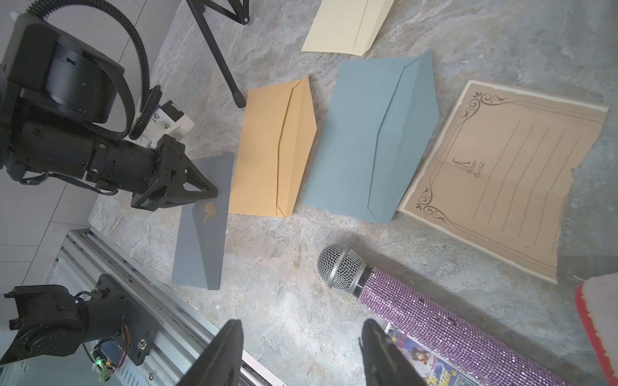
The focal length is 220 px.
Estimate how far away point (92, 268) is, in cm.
48.2
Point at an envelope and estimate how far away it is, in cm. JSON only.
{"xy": [380, 122], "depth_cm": 29.8}
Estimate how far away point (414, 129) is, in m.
0.280
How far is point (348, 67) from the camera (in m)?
0.335
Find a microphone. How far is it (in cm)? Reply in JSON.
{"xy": [468, 347], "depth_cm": 19.0}
